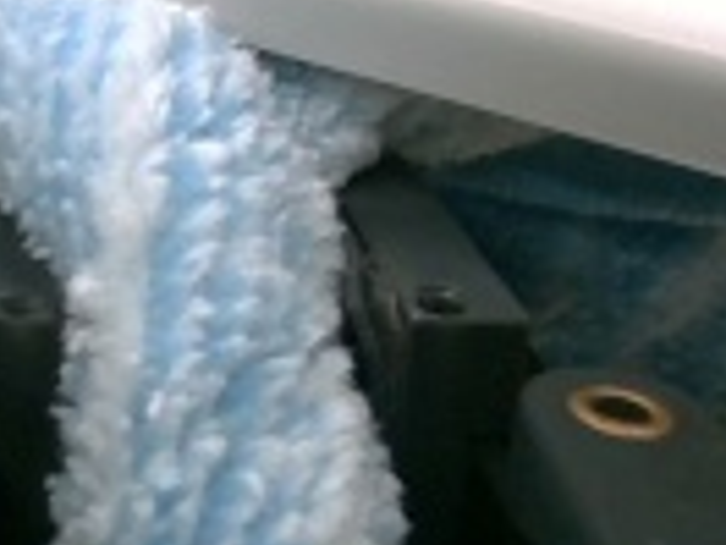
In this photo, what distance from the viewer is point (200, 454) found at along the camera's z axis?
0.247 feet

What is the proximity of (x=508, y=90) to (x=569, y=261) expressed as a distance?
28 millimetres

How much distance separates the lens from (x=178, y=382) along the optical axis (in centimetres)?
7.6

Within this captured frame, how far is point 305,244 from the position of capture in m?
0.08

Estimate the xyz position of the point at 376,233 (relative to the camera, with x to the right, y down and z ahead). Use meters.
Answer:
(0.001, -0.003, 0.088)

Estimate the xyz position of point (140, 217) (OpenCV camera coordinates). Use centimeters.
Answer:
(-1.5, -0.4, 7.9)

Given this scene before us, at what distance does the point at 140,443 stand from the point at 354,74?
0.097ft

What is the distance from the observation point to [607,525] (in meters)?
0.07

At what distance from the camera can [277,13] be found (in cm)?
8.4

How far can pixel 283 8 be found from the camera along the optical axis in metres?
0.08

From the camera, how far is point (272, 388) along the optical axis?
7.8 cm

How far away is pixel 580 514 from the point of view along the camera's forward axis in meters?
0.07

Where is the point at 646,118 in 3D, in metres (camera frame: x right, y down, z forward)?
(0.017, -0.010, 0.081)

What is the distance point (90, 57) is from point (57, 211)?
0.01 meters

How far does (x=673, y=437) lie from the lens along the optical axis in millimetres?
77
